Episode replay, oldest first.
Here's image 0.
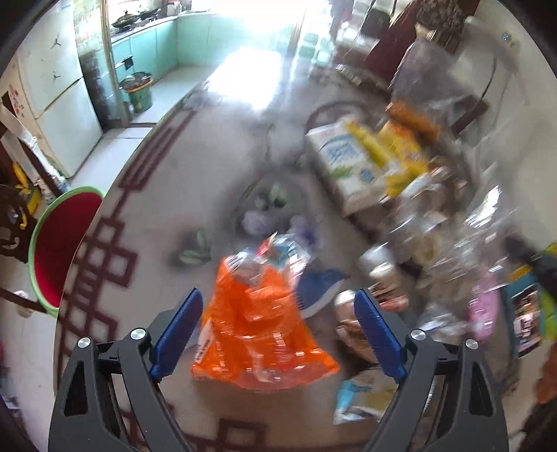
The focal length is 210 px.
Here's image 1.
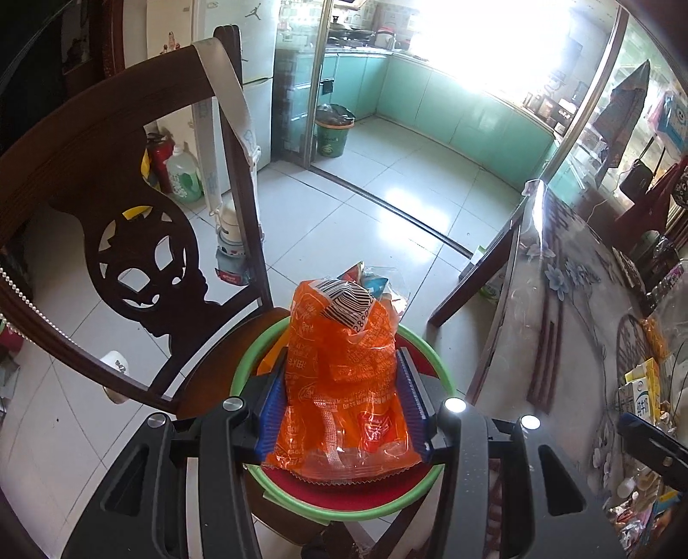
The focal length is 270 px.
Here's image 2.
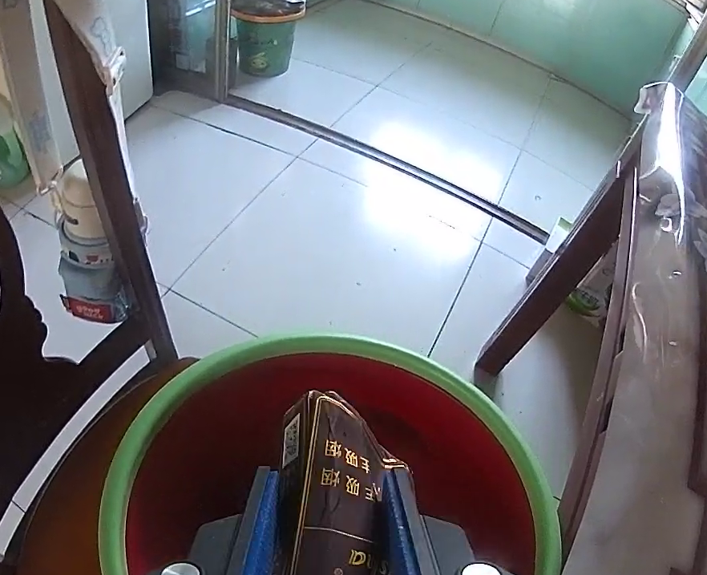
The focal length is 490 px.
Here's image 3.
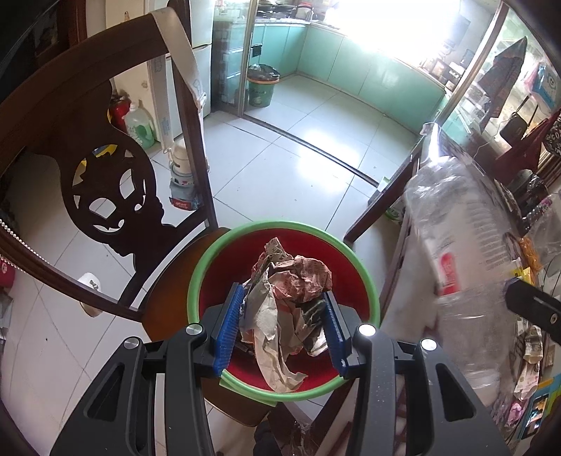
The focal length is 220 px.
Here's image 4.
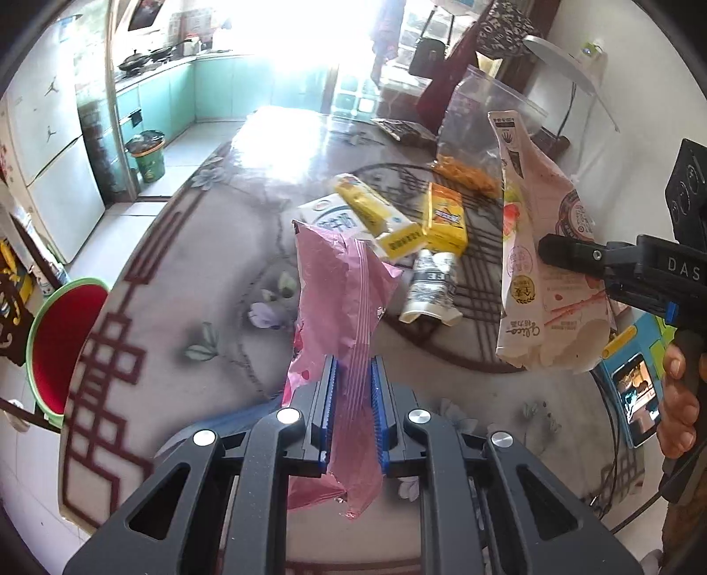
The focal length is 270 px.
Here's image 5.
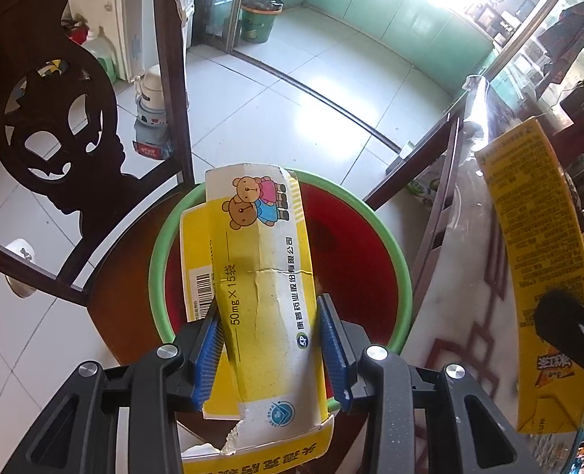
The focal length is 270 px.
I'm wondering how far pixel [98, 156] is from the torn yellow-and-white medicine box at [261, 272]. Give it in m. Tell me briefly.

0.329 m or so.

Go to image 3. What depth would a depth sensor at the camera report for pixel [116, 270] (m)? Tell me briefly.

0.813 m or so.

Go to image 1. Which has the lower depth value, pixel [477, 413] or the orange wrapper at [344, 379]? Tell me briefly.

Pixel [477, 413], I think.

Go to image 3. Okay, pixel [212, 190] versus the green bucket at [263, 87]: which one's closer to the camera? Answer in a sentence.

It looks like pixel [212, 190] is nearer.

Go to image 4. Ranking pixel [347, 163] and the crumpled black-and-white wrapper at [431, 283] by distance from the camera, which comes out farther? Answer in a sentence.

It would be pixel [347, 163].

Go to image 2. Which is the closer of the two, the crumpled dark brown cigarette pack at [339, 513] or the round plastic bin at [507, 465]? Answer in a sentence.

The crumpled dark brown cigarette pack is closest.

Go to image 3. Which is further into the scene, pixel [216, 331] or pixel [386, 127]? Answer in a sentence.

The farther one is pixel [386, 127].

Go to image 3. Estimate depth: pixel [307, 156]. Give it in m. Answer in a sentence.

The depth is 1.371 m.

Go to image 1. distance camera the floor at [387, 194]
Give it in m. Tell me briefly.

About 1.552 m.

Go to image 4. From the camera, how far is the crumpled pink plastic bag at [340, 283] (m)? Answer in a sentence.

It's roughly 0.128 m from the lens.

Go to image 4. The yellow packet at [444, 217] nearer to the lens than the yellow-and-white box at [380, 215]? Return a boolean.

false

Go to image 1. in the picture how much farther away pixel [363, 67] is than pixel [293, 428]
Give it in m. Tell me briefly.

About 1.512 m further away.

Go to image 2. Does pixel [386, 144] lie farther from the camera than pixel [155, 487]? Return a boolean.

true

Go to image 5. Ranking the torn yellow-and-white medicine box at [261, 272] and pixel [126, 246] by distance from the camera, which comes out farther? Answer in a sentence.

Pixel [126, 246] is further.

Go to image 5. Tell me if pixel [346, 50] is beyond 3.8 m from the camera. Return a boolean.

false

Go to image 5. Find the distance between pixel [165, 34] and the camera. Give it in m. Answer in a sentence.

That's 0.242 m.

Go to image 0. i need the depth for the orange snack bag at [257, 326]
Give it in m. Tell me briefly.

Estimated at 0.112 m.

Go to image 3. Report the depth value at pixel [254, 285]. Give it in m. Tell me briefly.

0.105 m or so.

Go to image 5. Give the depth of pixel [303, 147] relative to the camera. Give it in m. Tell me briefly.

Close to 1.175 m.

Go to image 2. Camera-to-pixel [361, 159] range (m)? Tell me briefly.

Maybe 1.490 m.

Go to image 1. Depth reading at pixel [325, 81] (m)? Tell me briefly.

Approximately 1.424 m.

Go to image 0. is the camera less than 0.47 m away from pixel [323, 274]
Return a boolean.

true

